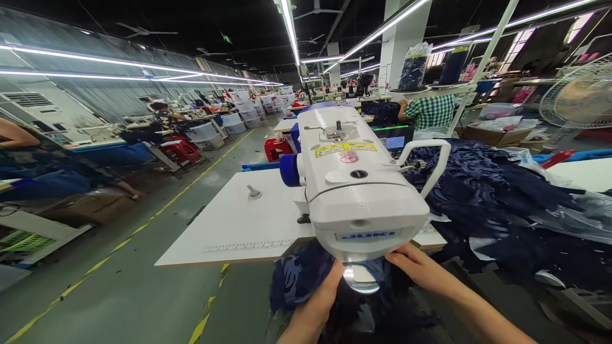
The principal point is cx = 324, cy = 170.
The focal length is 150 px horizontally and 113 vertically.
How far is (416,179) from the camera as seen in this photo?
0.439 m

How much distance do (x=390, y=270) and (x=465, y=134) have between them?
2.369 meters

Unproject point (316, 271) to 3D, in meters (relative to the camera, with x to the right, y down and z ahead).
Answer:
(-0.011, 0.190, 0.214)

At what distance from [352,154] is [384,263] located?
252 millimetres

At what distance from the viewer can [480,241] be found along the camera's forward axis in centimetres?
34.1

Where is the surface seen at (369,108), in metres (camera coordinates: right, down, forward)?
(0.515, -0.927, 1.696)

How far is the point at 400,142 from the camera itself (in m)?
0.404

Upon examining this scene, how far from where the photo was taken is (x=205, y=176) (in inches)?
101.92

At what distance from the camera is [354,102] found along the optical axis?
2095 millimetres

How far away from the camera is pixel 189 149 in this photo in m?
3.654

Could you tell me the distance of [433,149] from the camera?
19.49 inches

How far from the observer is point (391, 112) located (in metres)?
1.658

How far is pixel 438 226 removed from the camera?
15.95 inches

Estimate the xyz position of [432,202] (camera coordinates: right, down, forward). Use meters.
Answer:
(0.270, 0.105, 0.376)
